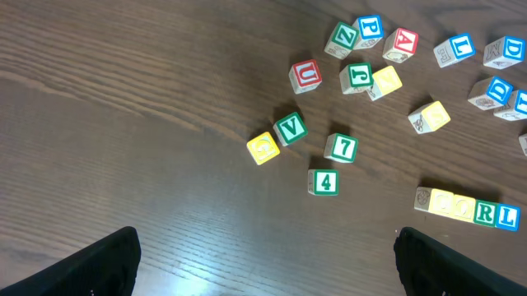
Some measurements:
Question: Moving forward 0.27m along where it's aimed, does the hand stay short of the yellow block at pixel column 262, row 147?
Answer: no

Question: how far is the wooden block at pixel column 456, row 48 away from the gripper tips
Give it in metres. A rough figure will do.
Answer: approx. 0.39m

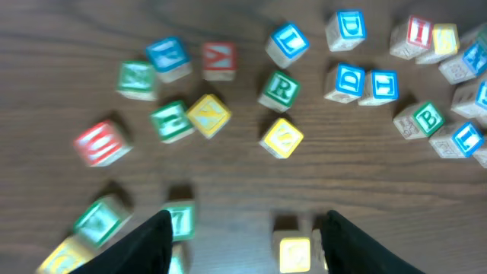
Question: Moving forward 0.4m along where it's aimed, does the hand stay short of the wooden block at pixel column 288, row 44?
Answer: no

Question: how far is the yellow block at pixel column 208, row 113 away from the gripper tips
Give it in metres. A rough figure will do.
Answer: approx. 0.16m

